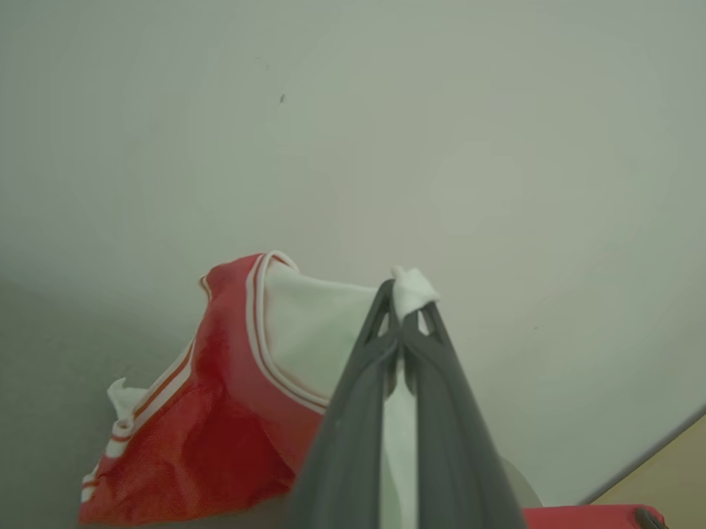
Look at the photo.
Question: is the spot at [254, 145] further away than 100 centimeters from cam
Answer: No

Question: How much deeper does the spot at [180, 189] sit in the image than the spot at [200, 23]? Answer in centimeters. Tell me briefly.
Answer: About 6.5 centimeters further away.

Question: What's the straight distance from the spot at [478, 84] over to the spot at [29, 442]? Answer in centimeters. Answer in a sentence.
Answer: I'd say 51.8 centimeters.

